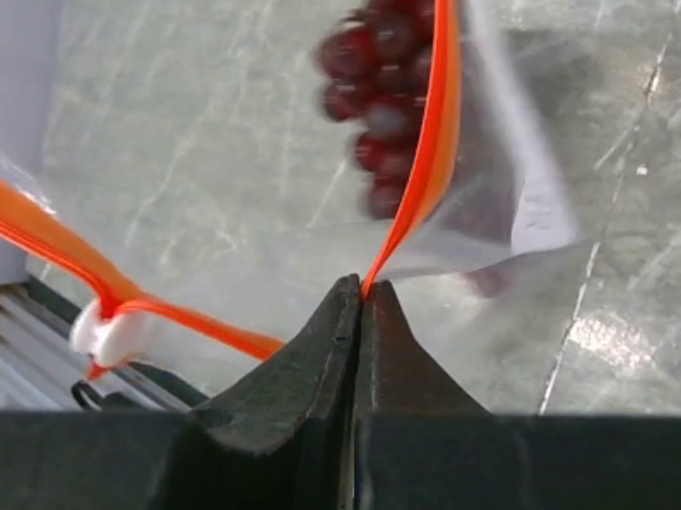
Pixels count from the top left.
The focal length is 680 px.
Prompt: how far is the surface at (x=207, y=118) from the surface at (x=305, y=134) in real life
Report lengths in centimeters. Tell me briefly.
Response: Around 9.4 centimeters, point to point.

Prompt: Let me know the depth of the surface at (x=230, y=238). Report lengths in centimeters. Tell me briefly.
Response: About 49.5 centimeters.

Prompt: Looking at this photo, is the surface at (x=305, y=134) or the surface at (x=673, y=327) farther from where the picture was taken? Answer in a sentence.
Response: The surface at (x=305, y=134) is the farther one.

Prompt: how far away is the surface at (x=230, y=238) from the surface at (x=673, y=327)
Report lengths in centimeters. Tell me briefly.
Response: About 30.3 centimeters apart.

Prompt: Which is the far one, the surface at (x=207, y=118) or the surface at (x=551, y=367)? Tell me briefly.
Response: Farther: the surface at (x=207, y=118)

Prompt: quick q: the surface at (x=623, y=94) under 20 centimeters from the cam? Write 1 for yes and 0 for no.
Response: 0

